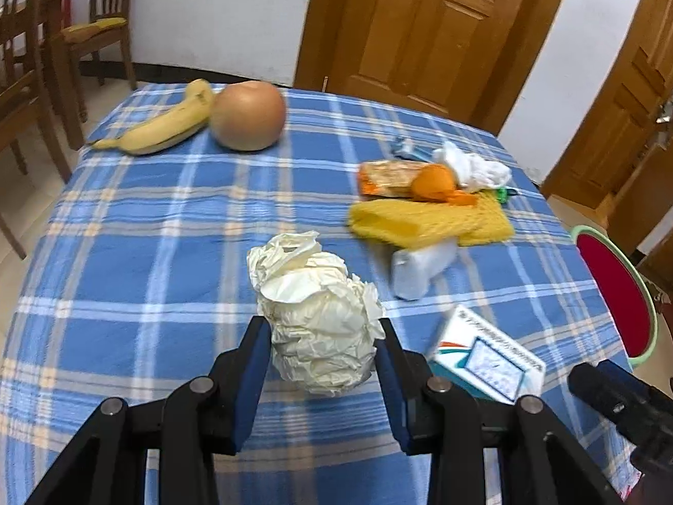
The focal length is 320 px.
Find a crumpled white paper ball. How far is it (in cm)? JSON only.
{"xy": [319, 315], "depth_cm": 10.5}
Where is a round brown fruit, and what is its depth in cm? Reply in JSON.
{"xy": [249, 116], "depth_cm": 24.0}
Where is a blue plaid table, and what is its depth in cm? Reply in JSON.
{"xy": [149, 264], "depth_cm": 18.4}
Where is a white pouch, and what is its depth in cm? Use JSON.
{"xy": [418, 270], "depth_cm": 19.0}
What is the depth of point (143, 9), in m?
1.121
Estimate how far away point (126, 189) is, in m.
0.219
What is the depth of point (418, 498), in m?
0.125
